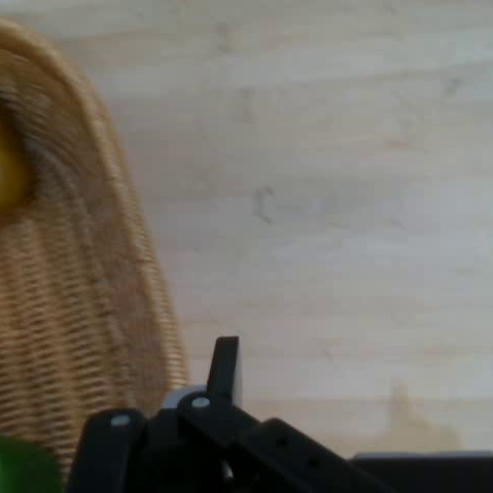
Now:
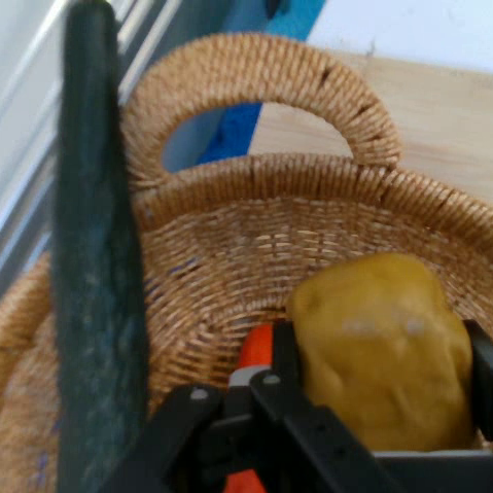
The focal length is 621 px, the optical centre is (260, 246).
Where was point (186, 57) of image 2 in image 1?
out of view
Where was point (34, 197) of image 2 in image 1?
out of view
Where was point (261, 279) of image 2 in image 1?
out of view
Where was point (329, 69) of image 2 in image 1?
out of view
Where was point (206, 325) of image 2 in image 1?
out of view
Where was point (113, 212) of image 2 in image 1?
out of view
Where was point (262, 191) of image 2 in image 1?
out of view
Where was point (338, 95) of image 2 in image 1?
out of view
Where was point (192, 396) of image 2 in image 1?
on the gripper
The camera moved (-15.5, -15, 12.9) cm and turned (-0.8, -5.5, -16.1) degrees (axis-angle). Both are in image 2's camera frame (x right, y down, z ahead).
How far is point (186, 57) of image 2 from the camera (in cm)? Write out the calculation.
In image 1: out of view, so can't triangulate
Estimated depth ≈ 20.8 cm
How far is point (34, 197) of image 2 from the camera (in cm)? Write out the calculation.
In image 1: out of view, so can't triangulate
Estimated depth ≈ 38.4 cm
